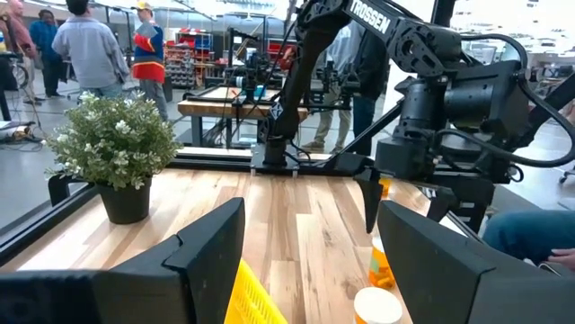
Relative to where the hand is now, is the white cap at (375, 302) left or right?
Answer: right
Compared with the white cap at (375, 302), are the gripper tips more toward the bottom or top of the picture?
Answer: top
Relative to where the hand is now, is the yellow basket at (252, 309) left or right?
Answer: left
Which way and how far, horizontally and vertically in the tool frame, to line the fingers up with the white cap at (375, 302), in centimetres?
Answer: right by 7.4; down by 16.8
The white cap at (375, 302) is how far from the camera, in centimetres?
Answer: 28.2
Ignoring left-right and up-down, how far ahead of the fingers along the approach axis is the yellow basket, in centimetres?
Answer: 14.2
